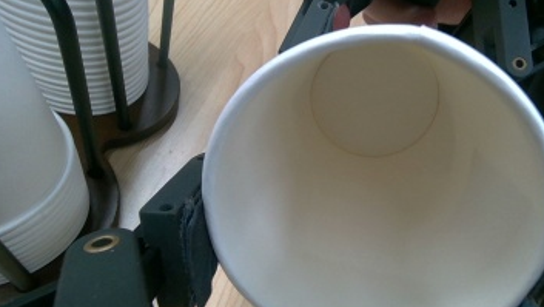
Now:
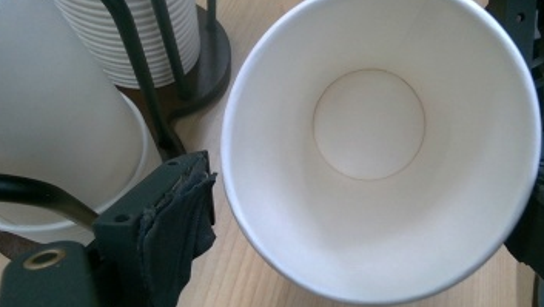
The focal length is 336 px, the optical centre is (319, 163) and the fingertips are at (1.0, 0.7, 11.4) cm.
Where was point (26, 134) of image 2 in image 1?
out of view
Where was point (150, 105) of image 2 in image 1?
[84, 132]
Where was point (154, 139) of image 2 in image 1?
[83, 167]
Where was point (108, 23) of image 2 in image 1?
[50, 40]
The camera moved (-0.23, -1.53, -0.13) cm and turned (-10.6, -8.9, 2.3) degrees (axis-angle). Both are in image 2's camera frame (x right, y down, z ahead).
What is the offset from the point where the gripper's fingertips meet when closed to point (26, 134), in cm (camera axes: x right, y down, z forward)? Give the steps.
Match in image 1: out of view, so can't triangulate
Estimated depth: about 9.7 cm
Right of the camera = (x - centre x) * depth / focal length = (26 - 319) * 9.7 / 336 = -8.5 cm
Down from the camera = (y - centre y) * depth / focal length = (134 - 163) * 9.7 / 336 = -0.8 cm
Offset = (right, down, depth) - fingertips = (-8.5, -0.8, 9.7) - (1.0, 0.7, 11.4) = (-9.5, -1.5, -1.7) cm
Between the fingers? no
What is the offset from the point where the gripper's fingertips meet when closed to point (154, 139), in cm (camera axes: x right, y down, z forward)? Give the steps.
Match in image 1: (83, 167)
Lens distortion: small
Without the rotation = (83, 167) rotated by (10.6, 8.9, -2.3) degrees = (151, 114)
Disparity in y = 114 - 139 = -25 px
Pixels from centre = 114 - 163 = -49 px
Depth = (focal length * move down - pixels from centre * move ahead) / disparity = (336 * (-1.53) - (-49) * (-0.13)) / (-25) = (-514.08 - 6.37) / (-25) = -520.45 / (-25) = 20.8 cm
Right of the camera = (x - centre x) * depth / focal length = (154 - 319) * 20.8 / 336 = -10.2 cm
Down from the camera = (y - centre y) * depth / focal length = (139 - 163) * 20.8 / 336 = -1.5 cm
Offset = (right, down, depth) - fingertips = (-10.2, -1.5, 20.8) - (1.0, 0.7, 11.4) = (-11.2, -2.2, 9.4) cm
Between the fingers? no
